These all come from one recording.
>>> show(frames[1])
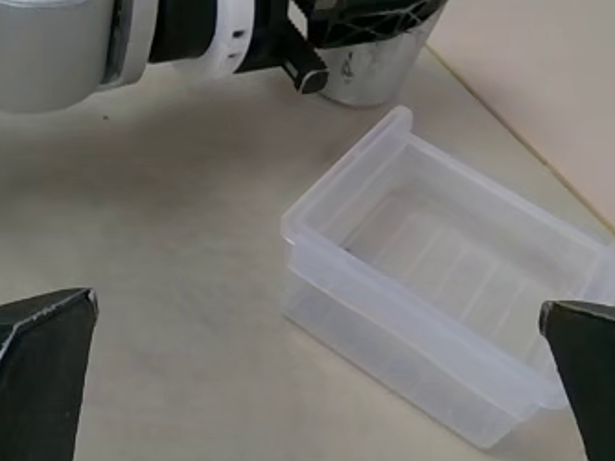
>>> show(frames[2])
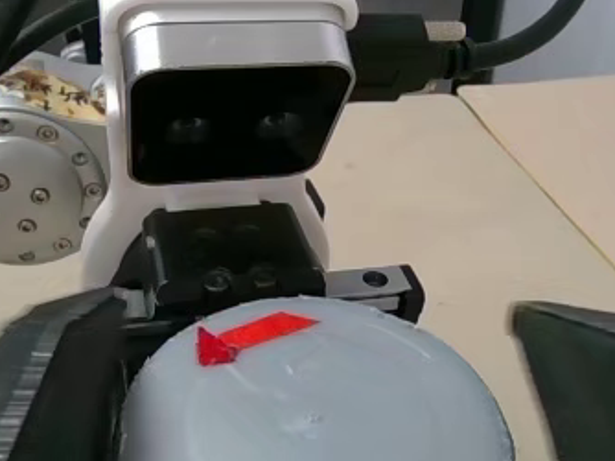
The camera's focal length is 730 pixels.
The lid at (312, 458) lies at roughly 84 millimeters from the camera.
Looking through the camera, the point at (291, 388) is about 94 millimeters away.
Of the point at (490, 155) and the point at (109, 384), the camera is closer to the point at (109, 384).
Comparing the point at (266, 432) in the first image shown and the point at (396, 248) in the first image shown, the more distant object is the point at (396, 248) in the first image shown.
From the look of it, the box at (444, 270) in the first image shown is 296 millimeters from the camera.
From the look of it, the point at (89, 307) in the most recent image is 84 millimeters from the camera.
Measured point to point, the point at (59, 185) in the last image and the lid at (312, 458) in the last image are 165 millimeters apart.
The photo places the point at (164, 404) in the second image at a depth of 91 millimeters.
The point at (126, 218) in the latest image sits 172 millimeters from the camera.
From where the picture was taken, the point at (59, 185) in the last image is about 224 millimeters away.
